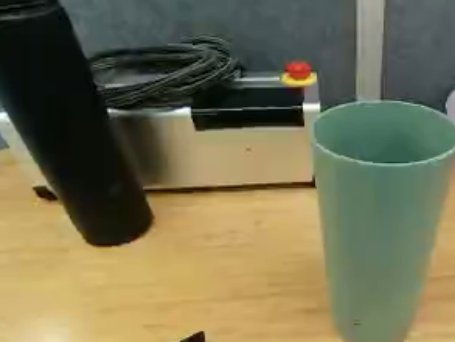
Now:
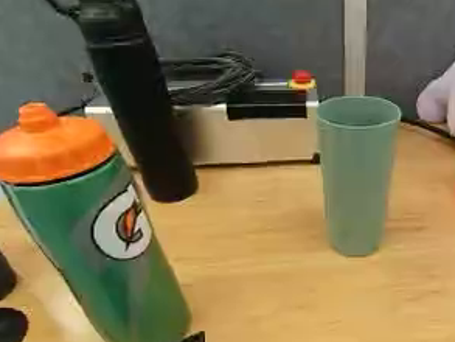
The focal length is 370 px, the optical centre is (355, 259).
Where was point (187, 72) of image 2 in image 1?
[141, 63]
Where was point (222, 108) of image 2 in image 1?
[186, 112]
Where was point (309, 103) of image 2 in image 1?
[308, 105]
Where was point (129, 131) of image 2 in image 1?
[37, 145]
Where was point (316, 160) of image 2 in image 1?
[314, 184]
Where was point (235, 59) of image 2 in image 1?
[208, 46]
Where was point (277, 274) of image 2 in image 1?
out of view
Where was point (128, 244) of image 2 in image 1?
out of view
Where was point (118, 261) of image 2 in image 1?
out of view
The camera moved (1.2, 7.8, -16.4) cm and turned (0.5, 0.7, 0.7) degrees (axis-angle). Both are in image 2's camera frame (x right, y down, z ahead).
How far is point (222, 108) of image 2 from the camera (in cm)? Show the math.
Same point in image 1: (186, 112)
Lens distortion: small
Without the rotation = (186, 112) rotated by (-0.5, -0.7, -0.7) degrees = (179, 117)
Shift in x = 179 - 222 = -43 px
Pixels from centre = 179 - 355 = -176 px
Depth = (focal length × move right - pixels from centre × move ahead) / shift = (370 × 1.2 - (-176) × (-16.4)) / (-43) = (444 - 2886.4) / (-43) = -2442.4 / (-43) = 56.8 cm
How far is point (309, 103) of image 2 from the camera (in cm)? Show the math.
Same point in image 1: (308, 105)
Lens distortion: small
Without the rotation = (308, 105) rotated by (-0.5, -0.7, -0.7) degrees = (302, 109)
Shift in x = 302 - 309 = -7 px, too small to triangulate
Depth ≈ 59.0 cm
